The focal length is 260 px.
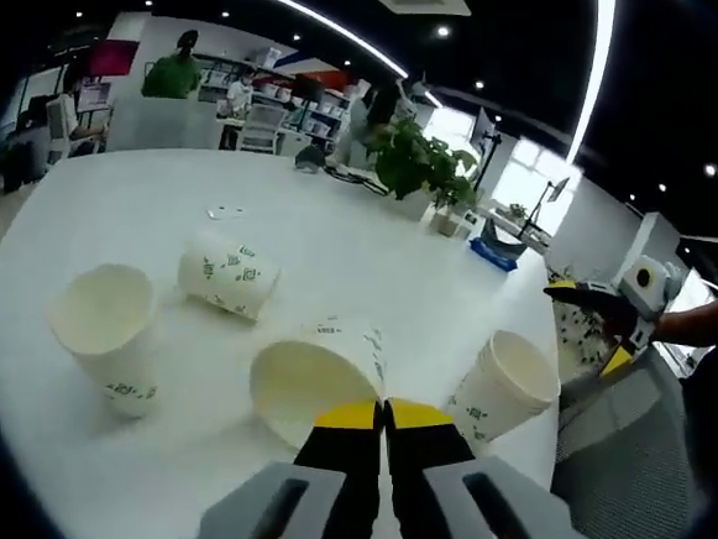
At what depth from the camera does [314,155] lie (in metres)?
0.90

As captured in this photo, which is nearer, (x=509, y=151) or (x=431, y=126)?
(x=509, y=151)

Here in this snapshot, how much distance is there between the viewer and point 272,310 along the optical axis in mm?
265

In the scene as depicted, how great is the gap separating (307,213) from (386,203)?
1.410 feet

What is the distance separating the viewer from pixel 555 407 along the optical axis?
252mm

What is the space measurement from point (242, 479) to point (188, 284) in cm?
16.7

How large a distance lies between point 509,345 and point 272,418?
7.20 inches

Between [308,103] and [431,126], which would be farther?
[431,126]

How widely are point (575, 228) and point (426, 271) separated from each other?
5.51m

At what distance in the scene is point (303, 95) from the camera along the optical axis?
326.0 cm

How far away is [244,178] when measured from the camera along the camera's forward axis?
0.62 m

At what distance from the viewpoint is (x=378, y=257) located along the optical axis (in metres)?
0.48

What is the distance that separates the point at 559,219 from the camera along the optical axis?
4.14m

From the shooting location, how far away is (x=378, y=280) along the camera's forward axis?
0.40 metres

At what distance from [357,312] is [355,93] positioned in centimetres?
667.6

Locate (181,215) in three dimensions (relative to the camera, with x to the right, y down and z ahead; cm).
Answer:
(-30.1, -9.1, 36.0)

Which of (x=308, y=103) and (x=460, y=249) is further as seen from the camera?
(x=308, y=103)

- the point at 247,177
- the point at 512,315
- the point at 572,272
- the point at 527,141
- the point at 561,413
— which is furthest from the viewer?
the point at 527,141

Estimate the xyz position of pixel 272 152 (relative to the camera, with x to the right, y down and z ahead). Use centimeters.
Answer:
(-102.6, -135.7, 272.7)

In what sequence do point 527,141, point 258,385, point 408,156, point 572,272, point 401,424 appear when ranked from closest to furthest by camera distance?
point 401,424, point 258,385, point 408,156, point 572,272, point 527,141

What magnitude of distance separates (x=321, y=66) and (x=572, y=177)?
236.38 inches

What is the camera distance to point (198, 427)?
13.2 cm

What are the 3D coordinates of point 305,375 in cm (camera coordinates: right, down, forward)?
(-2.6, 5.1, 11.8)
